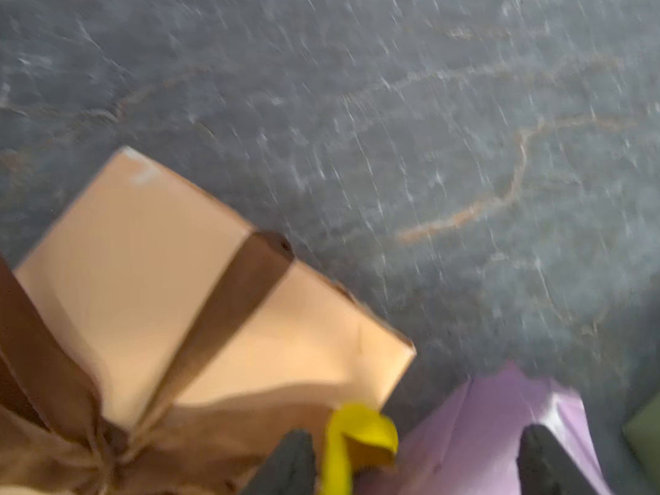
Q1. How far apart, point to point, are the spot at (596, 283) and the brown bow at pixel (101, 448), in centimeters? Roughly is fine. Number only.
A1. 26

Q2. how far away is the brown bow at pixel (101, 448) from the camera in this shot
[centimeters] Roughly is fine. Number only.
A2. 15

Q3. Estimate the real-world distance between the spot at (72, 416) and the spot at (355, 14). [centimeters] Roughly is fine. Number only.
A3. 22

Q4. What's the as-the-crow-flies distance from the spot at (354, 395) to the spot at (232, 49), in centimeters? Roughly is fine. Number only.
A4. 18

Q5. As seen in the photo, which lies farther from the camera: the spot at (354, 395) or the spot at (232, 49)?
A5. spot at (232, 49)

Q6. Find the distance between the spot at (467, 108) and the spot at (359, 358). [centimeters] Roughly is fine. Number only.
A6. 16

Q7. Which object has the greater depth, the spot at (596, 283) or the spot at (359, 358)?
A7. spot at (596, 283)

